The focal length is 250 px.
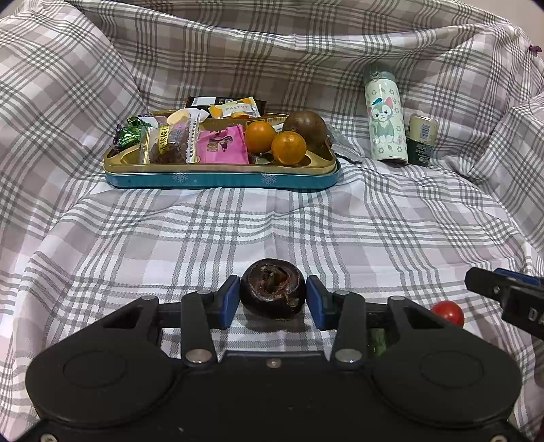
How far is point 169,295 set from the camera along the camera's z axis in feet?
0.569

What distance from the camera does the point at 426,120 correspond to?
0.366 metres

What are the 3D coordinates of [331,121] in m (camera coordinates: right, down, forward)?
(0.109, -0.191, 0.449)

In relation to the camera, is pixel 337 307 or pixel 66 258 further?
pixel 66 258

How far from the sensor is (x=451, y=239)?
25.7 centimetres

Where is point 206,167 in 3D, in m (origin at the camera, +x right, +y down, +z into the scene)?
(-0.074, -0.059, 0.268)

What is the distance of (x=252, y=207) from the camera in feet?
0.864

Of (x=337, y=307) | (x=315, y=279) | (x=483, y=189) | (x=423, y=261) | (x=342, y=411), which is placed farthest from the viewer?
(x=483, y=189)

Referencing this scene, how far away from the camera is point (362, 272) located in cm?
21.1

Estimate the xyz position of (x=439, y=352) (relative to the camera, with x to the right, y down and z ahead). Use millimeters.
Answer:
(46, 37, 52)

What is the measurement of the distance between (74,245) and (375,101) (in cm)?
47.2

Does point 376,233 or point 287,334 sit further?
point 376,233

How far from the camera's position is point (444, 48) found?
1.017 feet

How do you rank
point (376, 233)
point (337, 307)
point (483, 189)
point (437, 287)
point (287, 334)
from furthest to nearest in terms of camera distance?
1. point (483, 189)
2. point (376, 233)
3. point (437, 287)
4. point (287, 334)
5. point (337, 307)

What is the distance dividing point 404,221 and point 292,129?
7.16 inches

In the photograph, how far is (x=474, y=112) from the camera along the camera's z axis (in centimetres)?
34.7

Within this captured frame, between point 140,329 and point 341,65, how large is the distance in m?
0.469

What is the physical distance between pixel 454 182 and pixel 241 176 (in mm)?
340

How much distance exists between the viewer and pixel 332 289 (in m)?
0.195

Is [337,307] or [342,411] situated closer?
[342,411]

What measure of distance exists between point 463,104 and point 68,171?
26.28 inches

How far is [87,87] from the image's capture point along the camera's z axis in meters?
0.266

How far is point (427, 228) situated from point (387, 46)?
1.021 feet
